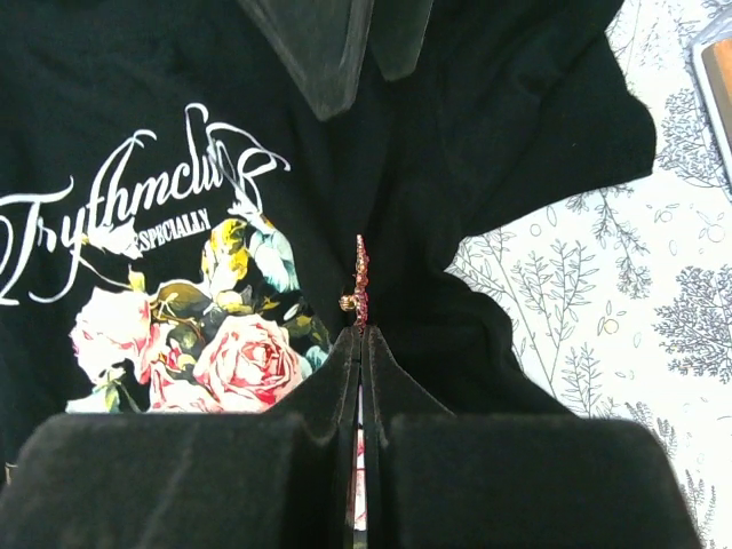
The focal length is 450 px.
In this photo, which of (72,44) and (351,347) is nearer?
(351,347)

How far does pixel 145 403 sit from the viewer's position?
0.788 feet

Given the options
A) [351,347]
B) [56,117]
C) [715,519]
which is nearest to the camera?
[351,347]

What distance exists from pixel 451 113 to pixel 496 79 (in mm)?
28

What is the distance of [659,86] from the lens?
0.769 feet

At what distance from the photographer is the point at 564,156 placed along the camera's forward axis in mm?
222

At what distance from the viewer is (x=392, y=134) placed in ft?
0.734

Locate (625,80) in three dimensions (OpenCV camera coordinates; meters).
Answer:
(0.134, -0.103, 0.230)

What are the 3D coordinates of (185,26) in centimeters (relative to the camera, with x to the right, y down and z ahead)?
(-10.3, -14.4, 25.3)

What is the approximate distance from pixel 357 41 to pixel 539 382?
18.0cm

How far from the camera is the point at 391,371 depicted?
0.103m

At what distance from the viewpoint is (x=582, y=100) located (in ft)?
0.722

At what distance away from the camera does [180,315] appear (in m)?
0.242

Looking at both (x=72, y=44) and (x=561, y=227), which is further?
(x=72, y=44)

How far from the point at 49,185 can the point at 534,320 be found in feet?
0.914

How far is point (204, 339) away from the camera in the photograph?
24.1 cm
